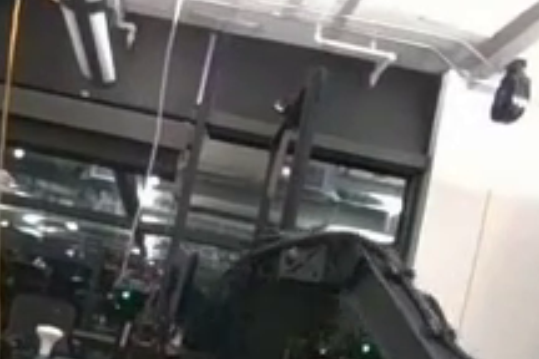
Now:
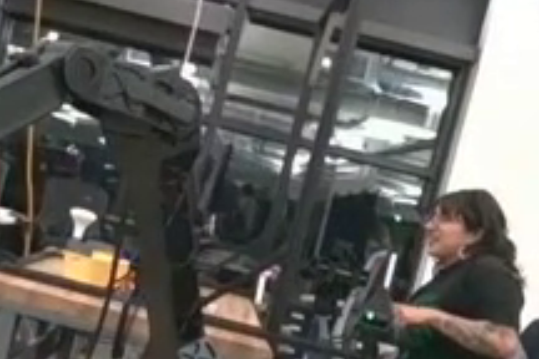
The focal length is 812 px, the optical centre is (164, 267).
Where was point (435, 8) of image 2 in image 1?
[385, 120]
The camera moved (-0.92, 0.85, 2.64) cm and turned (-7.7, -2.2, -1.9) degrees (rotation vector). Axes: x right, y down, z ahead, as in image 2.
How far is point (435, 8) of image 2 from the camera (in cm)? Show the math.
In image 1: (385, 120)
Lens distortion: small
Corrected for the turn = (385, 120) rotated by (7.7, 2.2, 1.9) degrees = (434, 10)
Disparity in y = 10 − 8 = 2 px, too small to triangulate
Depth by eye ≈ 474.2 cm
